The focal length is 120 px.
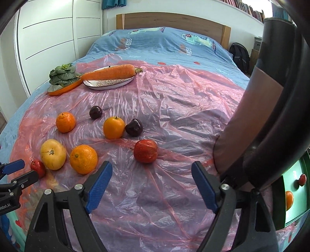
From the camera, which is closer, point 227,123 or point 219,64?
point 227,123

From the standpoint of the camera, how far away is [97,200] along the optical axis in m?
0.069

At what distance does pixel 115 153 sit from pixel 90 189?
0.110m

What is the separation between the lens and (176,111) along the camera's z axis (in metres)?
0.227

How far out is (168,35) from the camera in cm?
79.4

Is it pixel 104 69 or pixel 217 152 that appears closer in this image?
pixel 217 152

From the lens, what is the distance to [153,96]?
263 millimetres

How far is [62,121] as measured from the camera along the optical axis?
18.8cm

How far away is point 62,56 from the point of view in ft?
2.520

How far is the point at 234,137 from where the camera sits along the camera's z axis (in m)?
0.138

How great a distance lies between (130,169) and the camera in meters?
0.159

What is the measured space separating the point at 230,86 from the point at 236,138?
368mm

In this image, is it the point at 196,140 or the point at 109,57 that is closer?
the point at 196,140

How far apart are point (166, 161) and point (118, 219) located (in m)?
0.106

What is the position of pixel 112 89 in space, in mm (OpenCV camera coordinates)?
(-113, -116, 317)

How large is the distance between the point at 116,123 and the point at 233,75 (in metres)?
0.768

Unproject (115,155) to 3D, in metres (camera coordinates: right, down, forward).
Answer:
(-0.055, 0.038, 0.172)
